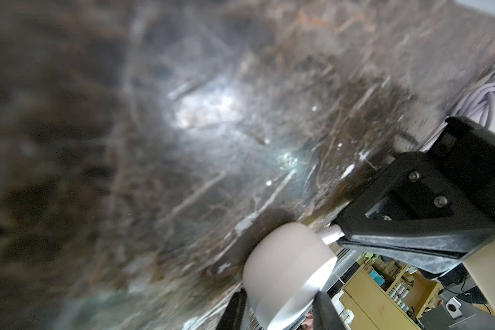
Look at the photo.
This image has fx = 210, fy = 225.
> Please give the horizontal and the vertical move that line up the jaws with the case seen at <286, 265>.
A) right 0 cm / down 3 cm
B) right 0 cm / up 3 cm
B) right 0 cm / up 3 cm
